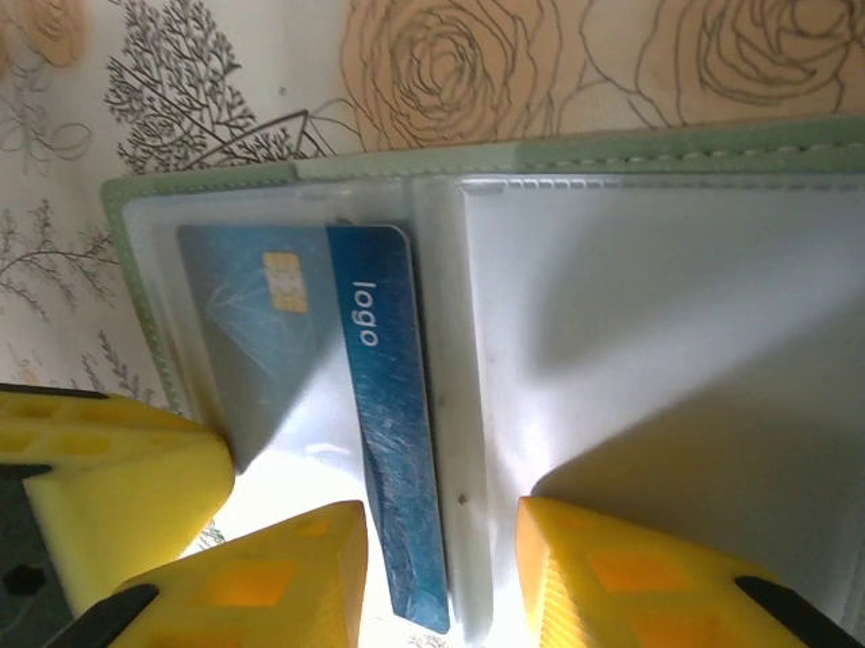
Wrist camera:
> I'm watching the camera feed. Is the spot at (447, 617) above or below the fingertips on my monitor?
Below
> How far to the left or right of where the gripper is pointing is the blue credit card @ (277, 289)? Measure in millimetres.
Left 33 mm
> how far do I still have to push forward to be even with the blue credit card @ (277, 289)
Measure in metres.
0.030 m
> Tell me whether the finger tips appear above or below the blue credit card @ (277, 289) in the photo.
Below
